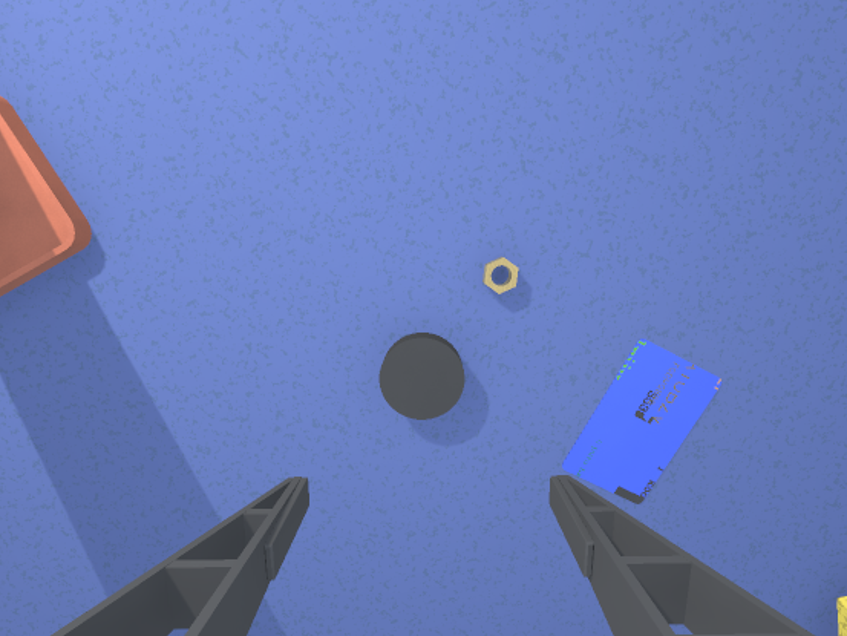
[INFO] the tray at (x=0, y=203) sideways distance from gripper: Left 0.21 m
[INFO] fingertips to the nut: 0.12 m
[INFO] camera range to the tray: 0.21 m
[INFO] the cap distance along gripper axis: 0.08 m
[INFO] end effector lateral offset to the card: Right 0.12 m
